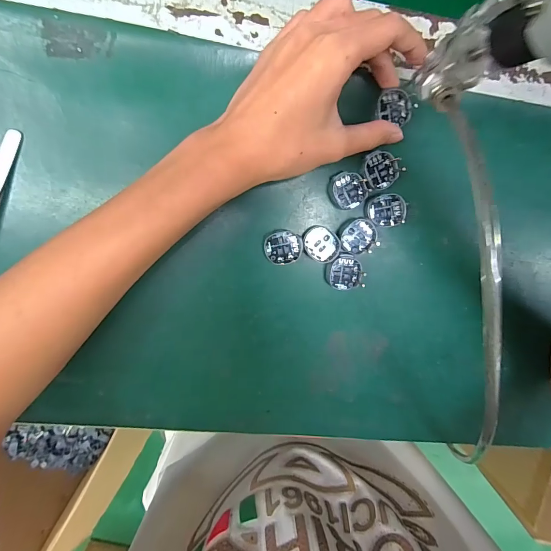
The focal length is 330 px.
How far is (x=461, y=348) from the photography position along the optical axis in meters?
0.288

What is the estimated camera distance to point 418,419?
0.294 meters

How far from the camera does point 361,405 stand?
11.21 inches

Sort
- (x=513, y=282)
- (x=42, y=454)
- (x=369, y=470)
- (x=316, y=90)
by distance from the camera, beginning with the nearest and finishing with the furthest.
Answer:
1. (x=316, y=90)
2. (x=513, y=282)
3. (x=369, y=470)
4. (x=42, y=454)

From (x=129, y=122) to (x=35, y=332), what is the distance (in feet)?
0.476

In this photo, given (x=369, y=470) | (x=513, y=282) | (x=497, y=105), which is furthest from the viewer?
(x=369, y=470)

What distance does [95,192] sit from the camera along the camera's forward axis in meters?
0.238

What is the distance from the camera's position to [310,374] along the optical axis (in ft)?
0.917

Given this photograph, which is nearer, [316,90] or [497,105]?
[316,90]

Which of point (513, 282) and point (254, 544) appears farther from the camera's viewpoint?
point (513, 282)

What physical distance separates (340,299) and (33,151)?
0.246 m

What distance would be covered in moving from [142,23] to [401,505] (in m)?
0.407

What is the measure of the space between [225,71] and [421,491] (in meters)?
0.362

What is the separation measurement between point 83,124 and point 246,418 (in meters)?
0.252

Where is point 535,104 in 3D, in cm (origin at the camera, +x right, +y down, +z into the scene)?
(20.5, -13.4, 24.5)

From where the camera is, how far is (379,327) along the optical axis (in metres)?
0.278

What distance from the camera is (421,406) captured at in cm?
29.3

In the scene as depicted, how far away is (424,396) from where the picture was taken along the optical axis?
0.292 m

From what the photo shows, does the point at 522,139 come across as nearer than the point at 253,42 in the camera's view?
No

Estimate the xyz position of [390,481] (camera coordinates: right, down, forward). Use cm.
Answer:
(10.2, 17.8, 30.6)

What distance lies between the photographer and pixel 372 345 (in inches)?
11.04

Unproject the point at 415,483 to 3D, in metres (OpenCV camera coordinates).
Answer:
(0.119, 0.174, 0.295)

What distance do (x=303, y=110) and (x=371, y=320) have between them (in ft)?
0.565
